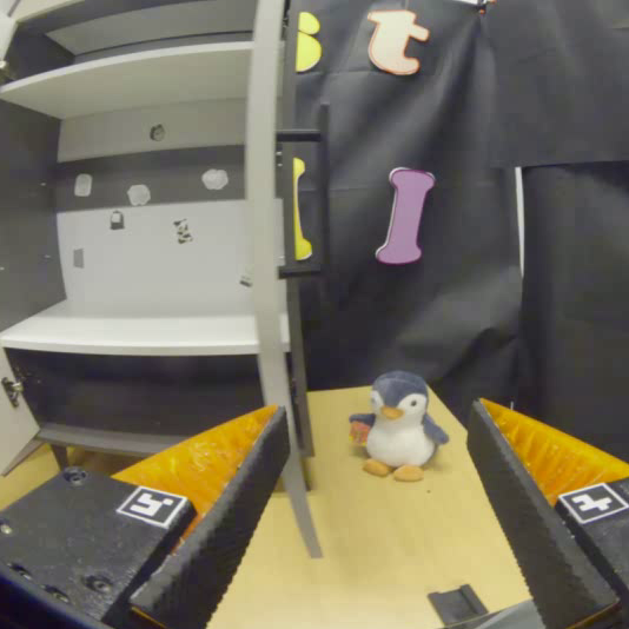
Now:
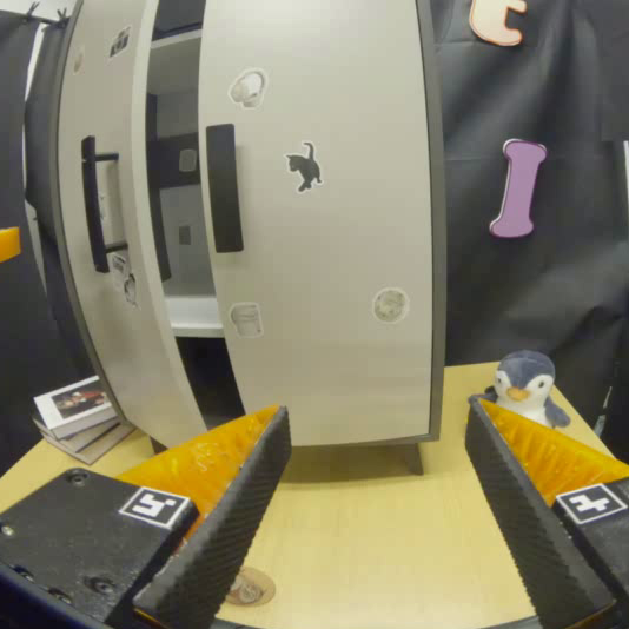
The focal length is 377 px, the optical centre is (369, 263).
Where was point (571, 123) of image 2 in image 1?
[465, 150]
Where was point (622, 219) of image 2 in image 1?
[512, 243]
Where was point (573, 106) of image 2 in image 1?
[467, 134]
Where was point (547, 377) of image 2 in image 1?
[419, 396]
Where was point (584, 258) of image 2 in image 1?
[474, 282]
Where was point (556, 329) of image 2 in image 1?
[448, 351]
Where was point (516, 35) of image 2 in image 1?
[413, 64]
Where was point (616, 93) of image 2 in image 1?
[510, 121]
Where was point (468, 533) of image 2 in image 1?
[355, 548]
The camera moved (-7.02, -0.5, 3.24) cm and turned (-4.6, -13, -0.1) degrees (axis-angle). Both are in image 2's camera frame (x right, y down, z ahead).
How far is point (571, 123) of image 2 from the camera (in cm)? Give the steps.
Match in image 1: (465, 150)
Lens distortion: too large to triangulate
Estimated depth: about 86.3 cm
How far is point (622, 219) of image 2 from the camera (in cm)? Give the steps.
Match in image 1: (512, 243)
Lens distortion: too large to triangulate
Estimated depth: about 90.9 cm
